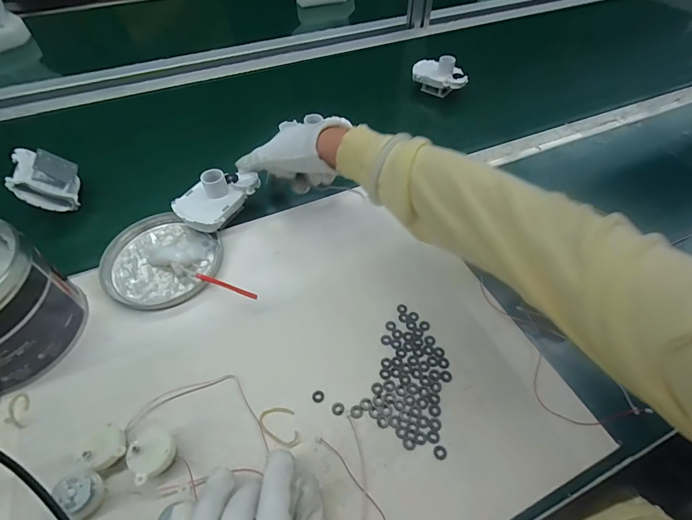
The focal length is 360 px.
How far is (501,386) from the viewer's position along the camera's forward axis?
1.090 ft

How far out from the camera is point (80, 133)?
0.744 meters

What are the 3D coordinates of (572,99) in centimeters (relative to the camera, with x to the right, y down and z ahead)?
(77.9, -55.5, 124.6)

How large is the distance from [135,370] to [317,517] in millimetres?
213

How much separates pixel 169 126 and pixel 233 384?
2.448 feet

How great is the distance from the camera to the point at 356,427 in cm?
30.9

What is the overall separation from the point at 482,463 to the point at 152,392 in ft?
0.956

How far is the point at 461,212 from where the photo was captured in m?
0.275

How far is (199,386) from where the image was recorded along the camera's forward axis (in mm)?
330

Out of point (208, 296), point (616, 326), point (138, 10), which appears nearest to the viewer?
point (616, 326)

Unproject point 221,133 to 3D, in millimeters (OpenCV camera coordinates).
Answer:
(-314, -320, 912)

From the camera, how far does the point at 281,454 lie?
10.78 inches

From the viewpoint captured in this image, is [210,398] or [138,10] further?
[138,10]

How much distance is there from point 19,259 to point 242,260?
0.635 feet

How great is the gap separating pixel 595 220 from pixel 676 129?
504 mm

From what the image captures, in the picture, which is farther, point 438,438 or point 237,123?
point 237,123

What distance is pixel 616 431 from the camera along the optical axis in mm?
305

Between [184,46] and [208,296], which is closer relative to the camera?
[208,296]

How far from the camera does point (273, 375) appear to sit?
13.23 inches

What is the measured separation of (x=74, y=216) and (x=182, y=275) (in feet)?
1.779

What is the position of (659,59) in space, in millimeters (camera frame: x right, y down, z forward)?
(847, -541, 975)

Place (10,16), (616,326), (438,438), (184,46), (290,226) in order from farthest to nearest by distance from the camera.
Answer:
(184,46)
(10,16)
(290,226)
(438,438)
(616,326)

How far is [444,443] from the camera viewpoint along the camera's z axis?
30.0cm
